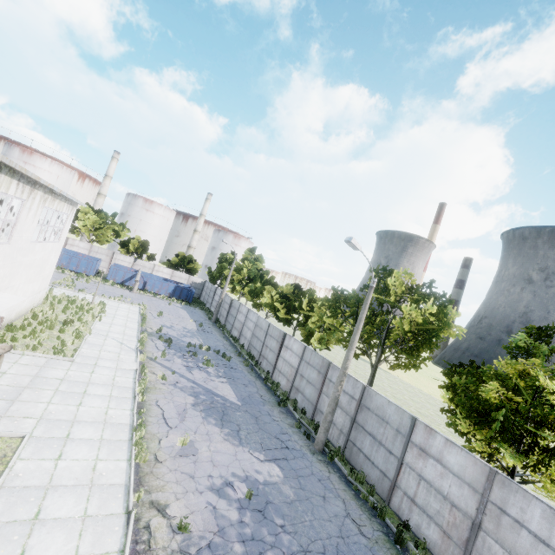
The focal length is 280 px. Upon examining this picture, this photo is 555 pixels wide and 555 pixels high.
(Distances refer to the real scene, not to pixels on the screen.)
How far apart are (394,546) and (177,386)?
11.6 meters

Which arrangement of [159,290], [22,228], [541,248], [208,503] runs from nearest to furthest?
[208,503]
[22,228]
[159,290]
[541,248]

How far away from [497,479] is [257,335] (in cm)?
1919

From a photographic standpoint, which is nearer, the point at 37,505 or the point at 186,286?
the point at 37,505

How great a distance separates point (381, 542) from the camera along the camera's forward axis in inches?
369

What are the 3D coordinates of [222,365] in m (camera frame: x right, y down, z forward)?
(-4.13, 6.60, 20.81)

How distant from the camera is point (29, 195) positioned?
12500 millimetres

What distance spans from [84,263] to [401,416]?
1565 inches

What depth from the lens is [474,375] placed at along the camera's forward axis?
14.4m

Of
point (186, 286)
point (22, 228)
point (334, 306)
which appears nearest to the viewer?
point (22, 228)

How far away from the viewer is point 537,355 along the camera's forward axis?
418 inches

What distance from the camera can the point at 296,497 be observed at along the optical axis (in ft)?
33.1

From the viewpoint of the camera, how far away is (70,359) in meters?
14.1

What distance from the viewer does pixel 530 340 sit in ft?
34.7

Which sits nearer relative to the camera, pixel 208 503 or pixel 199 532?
pixel 199 532

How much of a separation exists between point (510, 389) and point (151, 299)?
35.7 meters

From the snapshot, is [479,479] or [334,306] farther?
[334,306]

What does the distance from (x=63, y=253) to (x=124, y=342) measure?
24.4 m

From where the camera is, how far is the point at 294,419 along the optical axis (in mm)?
16188

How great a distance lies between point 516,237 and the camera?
254ft

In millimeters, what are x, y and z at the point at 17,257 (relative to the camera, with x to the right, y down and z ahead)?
(-12759, -1001, 13633)

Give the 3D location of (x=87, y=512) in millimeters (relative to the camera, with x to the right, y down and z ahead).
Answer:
(-4866, 5996, 7094)

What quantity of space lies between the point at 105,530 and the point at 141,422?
3762 mm
